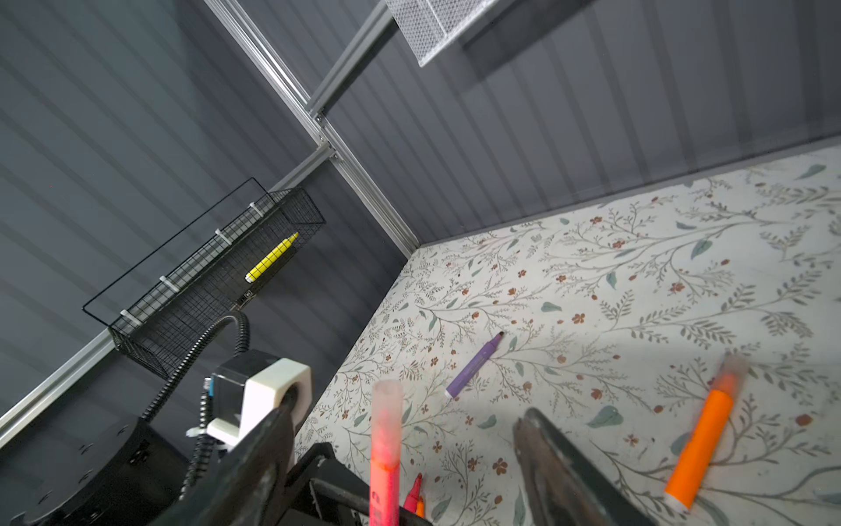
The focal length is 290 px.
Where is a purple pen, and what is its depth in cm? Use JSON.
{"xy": [489, 347], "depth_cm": 44.0}
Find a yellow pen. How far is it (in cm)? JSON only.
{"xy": [284, 245], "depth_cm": 55.8}
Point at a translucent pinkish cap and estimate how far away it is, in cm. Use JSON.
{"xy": [386, 406], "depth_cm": 13.8}
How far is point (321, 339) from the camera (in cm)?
74.2
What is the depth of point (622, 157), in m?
0.498
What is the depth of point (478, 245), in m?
0.688
